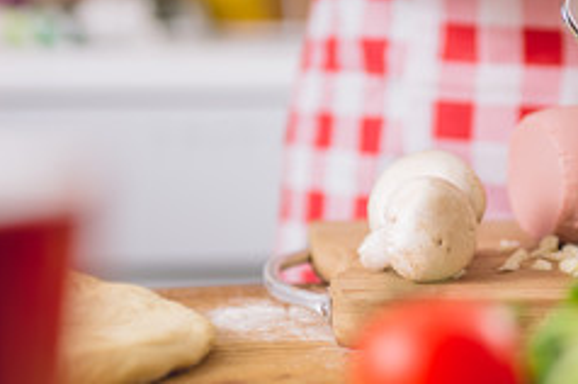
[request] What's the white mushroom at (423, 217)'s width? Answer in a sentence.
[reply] I'd put it at 4.9 cm.
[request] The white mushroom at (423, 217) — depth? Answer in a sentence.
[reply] The camera is 88.7 cm from the white mushroom at (423, 217).
